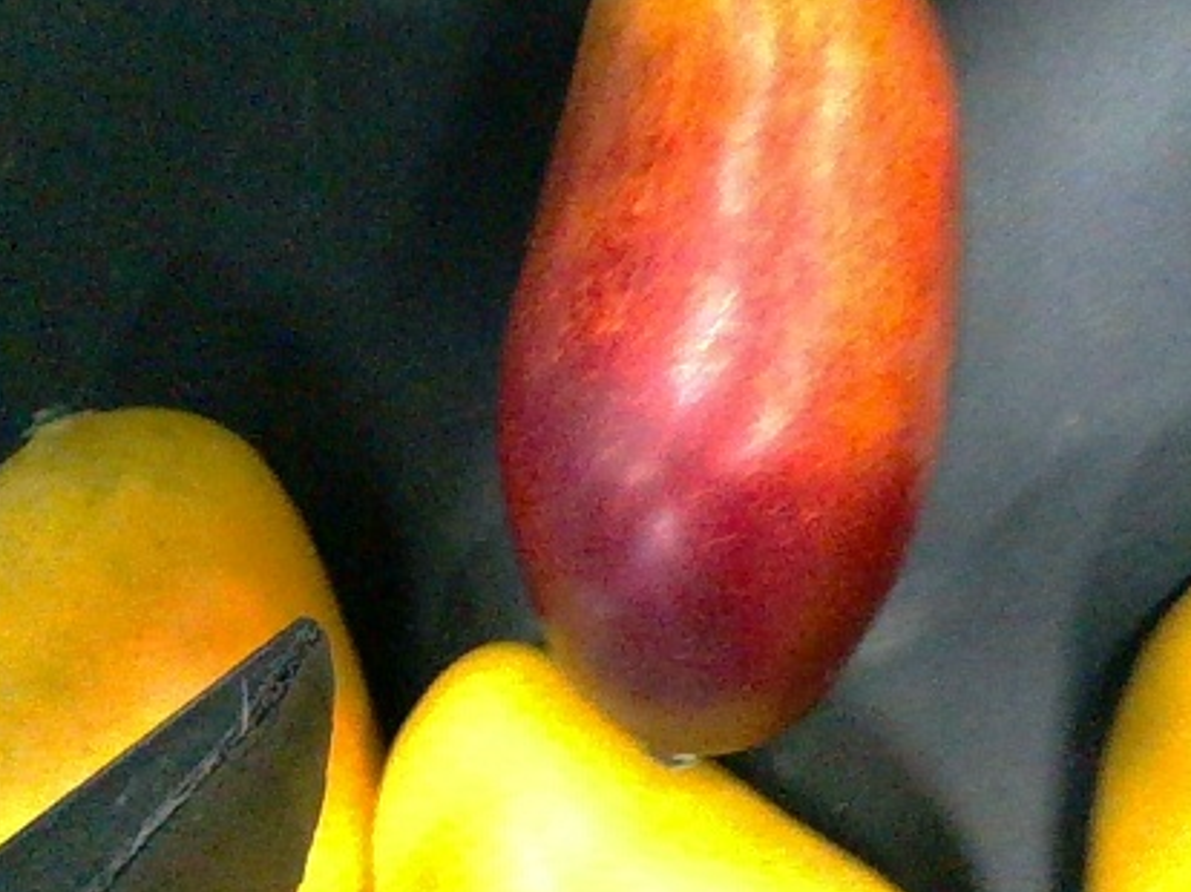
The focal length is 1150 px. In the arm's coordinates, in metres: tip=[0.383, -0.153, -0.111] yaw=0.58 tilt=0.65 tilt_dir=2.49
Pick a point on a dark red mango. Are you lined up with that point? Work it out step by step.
Dark red mango: at (732, 283)
Where the gripper would land, going straight down: (851, 627)
Error right in the image: about -0.010 m
Error up in the image: about 0.039 m
Image right, in the arm's axes = (cos(yaw), sin(yaw)) = (cos(0.58), sin(0.58)) = (0.836, 0.548)
Image up, in the arm's axes = (-sin(yaw), cos(yaw)) = (-0.548, 0.836)
Move = error right * image right + error up * image up = -0.010 * (0.836, 0.548) + 0.039 * (-0.548, 0.836) = (-0.030, 0.027) m
New position = tip + move = (0.383, -0.153) + (-0.030, 0.027) = (0.353, -0.126) m
Distance to move = sqrt((-0.030)^2 + 0.027^2) = 0.040 m
Lined up (within 0.02 m)? 0.040 >= 0.02, so no
